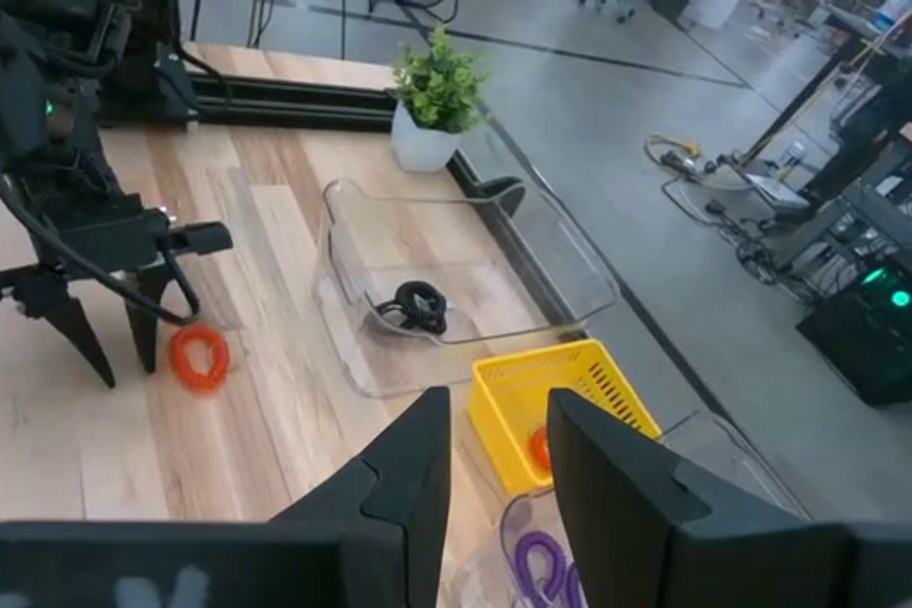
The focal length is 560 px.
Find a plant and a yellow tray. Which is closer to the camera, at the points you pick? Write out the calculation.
Plant: pixel (438, 77), depth ≈ 60.7 cm
Yellow tray: pixel (515, 377), depth ≈ 50.8 cm
Comparison: 50.8 < 60.7
Closer to the camera: yellow tray
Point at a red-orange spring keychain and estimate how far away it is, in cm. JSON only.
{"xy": [202, 382], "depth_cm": 42.3}
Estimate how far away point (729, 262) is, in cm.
279.6
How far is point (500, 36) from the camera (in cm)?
372.3
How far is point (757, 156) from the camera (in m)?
3.628
